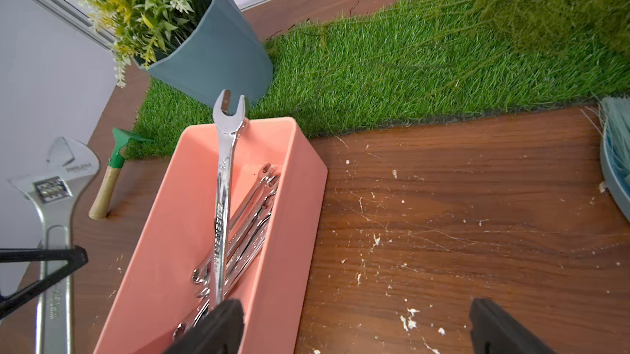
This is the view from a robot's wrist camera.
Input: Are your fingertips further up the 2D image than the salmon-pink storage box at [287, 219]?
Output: no
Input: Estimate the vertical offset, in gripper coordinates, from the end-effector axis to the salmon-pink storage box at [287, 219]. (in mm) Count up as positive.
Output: -43
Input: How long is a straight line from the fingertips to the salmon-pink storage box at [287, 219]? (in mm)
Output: 131
